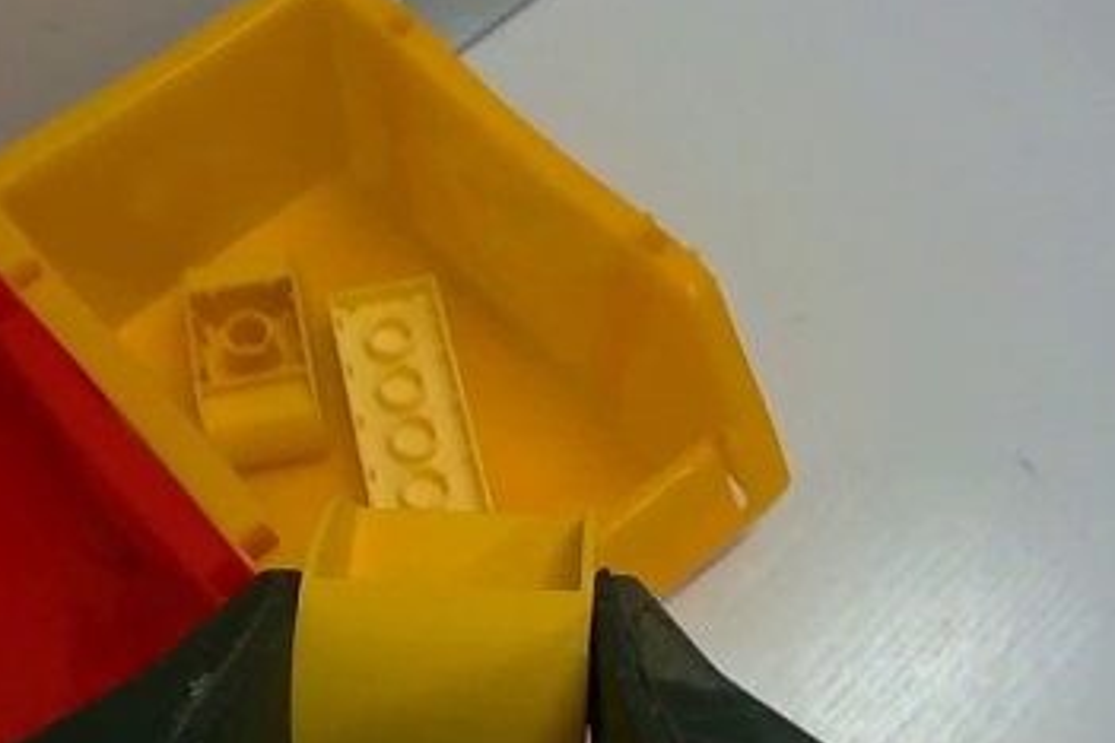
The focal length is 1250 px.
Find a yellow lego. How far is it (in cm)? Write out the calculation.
Pixel: (246, 325)
Edges: (236, 278), (269, 465)
Span in the image = √((269 − 236)² + (465 − 278)²) = 190 px
Physical span ≈ 5.4 cm
Distance = focal length × physical span / span in the image = 1250 × 5.4 / 190 = 35.5 cm
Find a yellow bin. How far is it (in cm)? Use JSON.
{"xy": [309, 157], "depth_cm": 36.8}
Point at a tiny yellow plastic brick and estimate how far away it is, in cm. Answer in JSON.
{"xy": [443, 620], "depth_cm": 13.1}
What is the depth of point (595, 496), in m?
0.34
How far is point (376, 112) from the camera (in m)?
0.35
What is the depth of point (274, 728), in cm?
12.4
